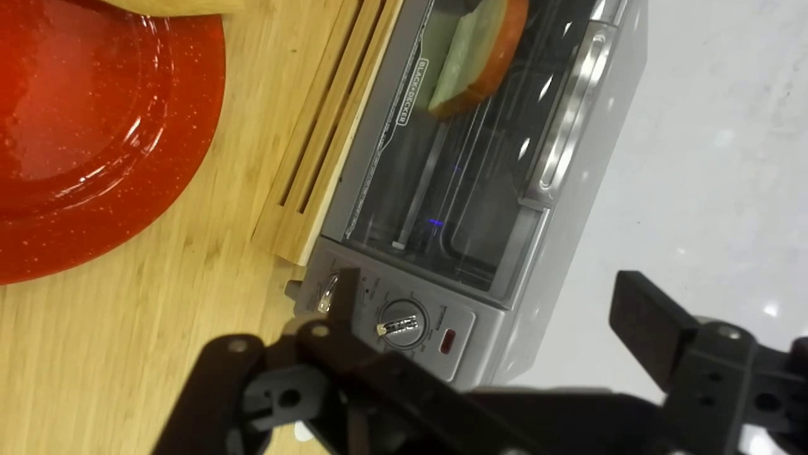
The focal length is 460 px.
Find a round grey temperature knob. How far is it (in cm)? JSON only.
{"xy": [402, 321], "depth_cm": 37.1}
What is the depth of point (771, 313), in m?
0.665
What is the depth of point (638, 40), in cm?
43.0
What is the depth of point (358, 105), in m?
0.412
